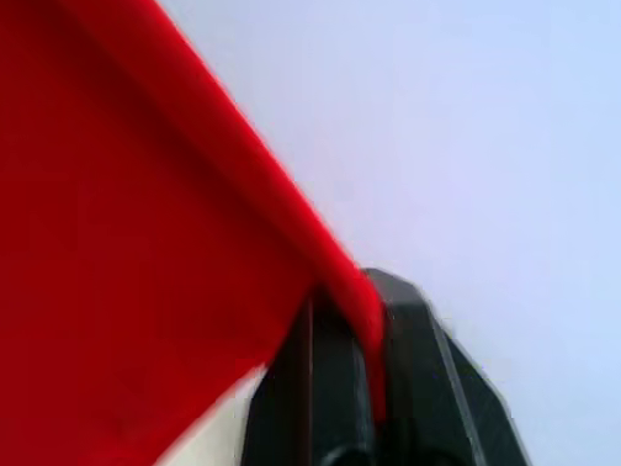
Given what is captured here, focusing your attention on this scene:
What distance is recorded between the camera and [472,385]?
6.3cm

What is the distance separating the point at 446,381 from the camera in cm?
6.2

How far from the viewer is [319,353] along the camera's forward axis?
70 millimetres

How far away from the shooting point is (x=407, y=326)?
0.067m

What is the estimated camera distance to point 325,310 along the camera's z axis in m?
0.071

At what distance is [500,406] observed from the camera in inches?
2.40

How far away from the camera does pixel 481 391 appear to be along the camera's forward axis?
63mm

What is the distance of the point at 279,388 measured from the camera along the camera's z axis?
0.069 meters
